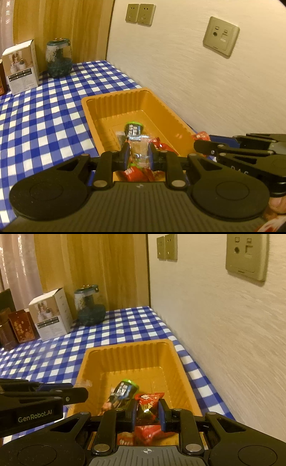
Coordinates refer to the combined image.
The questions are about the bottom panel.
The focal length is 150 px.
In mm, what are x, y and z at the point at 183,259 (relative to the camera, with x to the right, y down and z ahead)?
(103, -245, 358)

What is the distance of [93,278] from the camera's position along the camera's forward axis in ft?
2.072

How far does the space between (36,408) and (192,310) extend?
0.381m

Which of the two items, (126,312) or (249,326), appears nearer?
(249,326)

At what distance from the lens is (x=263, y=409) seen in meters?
0.178

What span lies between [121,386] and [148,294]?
56.9 cm

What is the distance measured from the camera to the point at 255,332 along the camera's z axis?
18.9 centimetres

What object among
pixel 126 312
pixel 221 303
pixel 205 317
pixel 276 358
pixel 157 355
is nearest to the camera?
pixel 276 358

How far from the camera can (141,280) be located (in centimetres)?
69.1

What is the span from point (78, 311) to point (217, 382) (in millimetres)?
563

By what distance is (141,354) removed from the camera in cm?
38.4

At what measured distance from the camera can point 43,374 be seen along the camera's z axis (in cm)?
41.3

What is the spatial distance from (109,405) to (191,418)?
7.87 inches

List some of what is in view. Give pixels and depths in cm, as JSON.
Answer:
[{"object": "red snack packet", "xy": [148, 404], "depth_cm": 13.4}]

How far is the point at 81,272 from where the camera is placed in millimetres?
604

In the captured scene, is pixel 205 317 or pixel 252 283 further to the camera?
pixel 205 317

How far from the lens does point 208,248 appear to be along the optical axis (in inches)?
9.62

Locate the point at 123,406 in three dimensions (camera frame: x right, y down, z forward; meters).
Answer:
(-0.035, 0.100, 0.267)
